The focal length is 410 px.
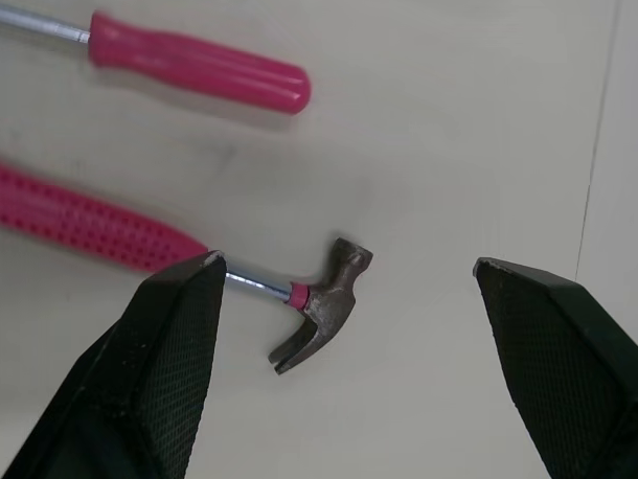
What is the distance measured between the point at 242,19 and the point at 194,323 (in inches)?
5.67

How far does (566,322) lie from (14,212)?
17.2cm

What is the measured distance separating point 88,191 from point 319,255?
0.104m

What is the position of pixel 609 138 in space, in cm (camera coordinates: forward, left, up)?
(27.7, -20.2, 7.0)

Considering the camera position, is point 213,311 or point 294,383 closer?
point 213,311

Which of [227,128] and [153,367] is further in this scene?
[227,128]

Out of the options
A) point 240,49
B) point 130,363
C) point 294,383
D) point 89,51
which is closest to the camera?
point 130,363

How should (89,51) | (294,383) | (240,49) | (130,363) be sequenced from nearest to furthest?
(130,363) < (89,51) < (240,49) < (294,383)

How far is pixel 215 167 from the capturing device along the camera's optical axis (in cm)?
17.7

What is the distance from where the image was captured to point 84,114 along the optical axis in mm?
155

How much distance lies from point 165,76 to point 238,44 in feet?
0.121

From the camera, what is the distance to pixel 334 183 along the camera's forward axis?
19.8 centimetres

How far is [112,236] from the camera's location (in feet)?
0.515

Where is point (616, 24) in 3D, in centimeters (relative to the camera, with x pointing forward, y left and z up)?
(26.0, -19.5, 14.1)

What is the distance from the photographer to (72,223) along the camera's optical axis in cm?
15.1

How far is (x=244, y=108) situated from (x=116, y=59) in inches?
2.03

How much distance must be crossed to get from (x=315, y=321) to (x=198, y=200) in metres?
0.080

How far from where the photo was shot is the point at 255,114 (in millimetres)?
179

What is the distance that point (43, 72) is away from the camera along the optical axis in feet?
0.483

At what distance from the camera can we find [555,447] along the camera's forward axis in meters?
0.069

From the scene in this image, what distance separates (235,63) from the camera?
0.157 metres

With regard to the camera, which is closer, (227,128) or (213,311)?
(213,311)

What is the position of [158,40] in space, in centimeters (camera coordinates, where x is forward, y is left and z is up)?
(14.6, 5.8, 7.2)
